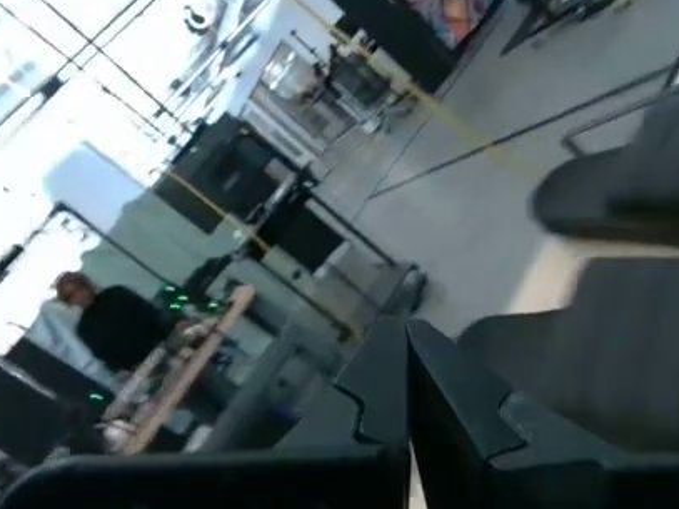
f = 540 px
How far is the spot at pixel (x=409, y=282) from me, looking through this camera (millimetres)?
3150 millimetres.
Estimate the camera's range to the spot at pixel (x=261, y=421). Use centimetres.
279.4 centimetres.
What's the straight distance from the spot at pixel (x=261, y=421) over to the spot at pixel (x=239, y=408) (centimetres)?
13.5 centimetres.
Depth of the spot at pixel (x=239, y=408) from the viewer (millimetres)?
2827 millimetres.
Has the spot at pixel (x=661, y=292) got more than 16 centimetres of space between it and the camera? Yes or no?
Yes.
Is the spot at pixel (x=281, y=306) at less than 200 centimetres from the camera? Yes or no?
No.
